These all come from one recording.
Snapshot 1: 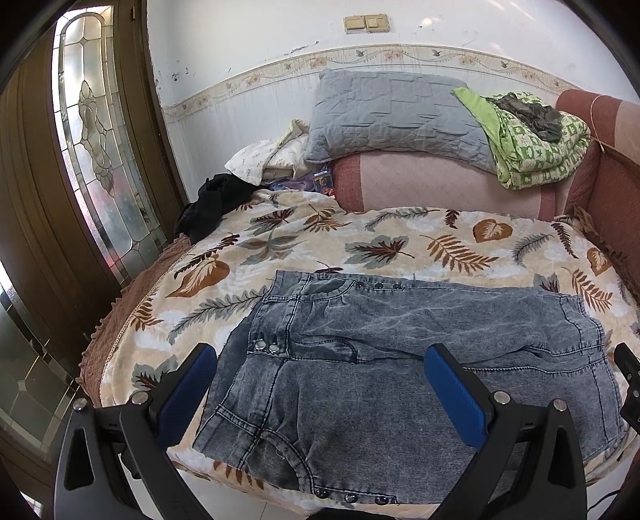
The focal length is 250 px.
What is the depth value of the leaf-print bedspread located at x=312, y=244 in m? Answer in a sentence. As far as I can tell, the leaf-print bedspread located at x=312, y=244 is 0.589 metres from the camera.
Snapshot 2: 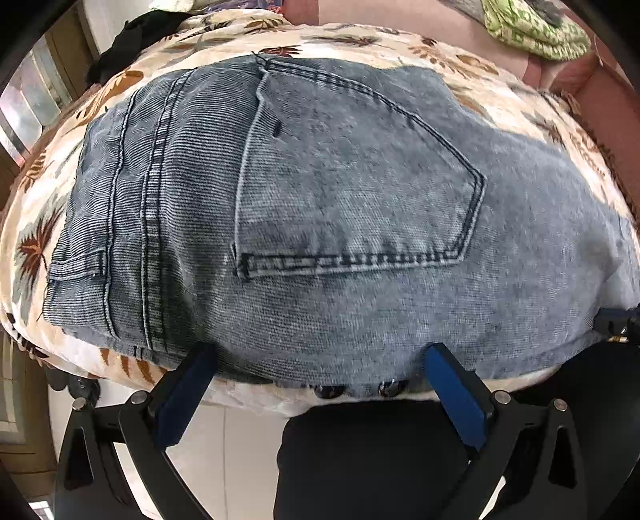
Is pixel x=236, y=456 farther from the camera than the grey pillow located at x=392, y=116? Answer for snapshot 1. No.
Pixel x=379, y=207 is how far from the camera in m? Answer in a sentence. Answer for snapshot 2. The distance from the camera to pixel x=379, y=207 comes out to 0.099 metres.
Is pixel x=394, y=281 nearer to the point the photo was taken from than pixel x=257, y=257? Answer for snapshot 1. Yes.
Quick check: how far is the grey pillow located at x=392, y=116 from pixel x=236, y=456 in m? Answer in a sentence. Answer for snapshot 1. The Euclidean distance from the grey pillow located at x=392, y=116 to pixel x=236, y=456 measures 0.834 metres.
